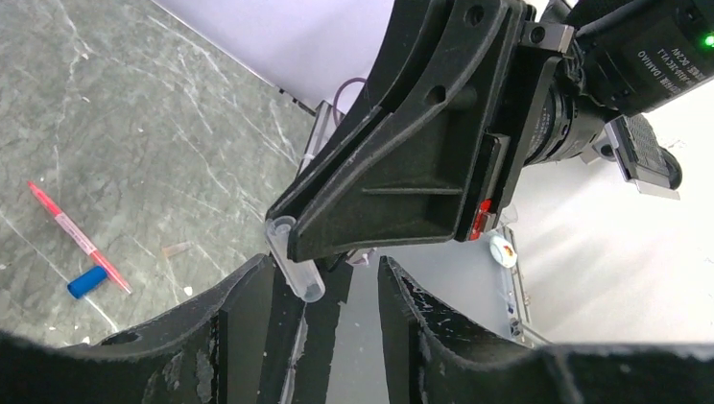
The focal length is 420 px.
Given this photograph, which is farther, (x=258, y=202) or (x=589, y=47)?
(x=258, y=202)

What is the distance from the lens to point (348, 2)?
68.6 cm

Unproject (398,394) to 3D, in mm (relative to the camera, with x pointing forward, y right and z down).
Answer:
(95, 10, 45)

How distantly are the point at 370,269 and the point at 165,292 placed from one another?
0.308 metres

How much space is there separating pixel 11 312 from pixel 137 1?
0.511m

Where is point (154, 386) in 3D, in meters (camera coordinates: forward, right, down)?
(0.054, -0.027, 0.025)

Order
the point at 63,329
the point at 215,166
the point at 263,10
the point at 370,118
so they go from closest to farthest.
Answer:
1. the point at 370,118
2. the point at 63,329
3. the point at 215,166
4. the point at 263,10

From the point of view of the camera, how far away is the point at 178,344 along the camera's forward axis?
6.9 cm

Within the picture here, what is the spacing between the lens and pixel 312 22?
0.713 metres

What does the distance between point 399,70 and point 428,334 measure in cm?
12.4

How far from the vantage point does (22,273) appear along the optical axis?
34.5 cm

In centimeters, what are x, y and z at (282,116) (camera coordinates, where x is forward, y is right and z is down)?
(70.7, -12.7, -14.5)

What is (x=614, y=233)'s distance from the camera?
1.257m

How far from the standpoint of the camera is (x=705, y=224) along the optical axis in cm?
121.8

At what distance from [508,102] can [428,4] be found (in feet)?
0.172

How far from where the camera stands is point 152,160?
49.3cm

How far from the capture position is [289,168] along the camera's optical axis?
646mm

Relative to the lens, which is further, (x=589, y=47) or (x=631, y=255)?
(x=631, y=255)

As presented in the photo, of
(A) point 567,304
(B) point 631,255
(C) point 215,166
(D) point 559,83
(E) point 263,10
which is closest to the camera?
(D) point 559,83

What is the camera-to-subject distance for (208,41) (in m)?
0.694

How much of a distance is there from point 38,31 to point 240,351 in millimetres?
584

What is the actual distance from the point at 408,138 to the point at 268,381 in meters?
0.364

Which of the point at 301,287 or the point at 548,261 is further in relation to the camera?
the point at 548,261
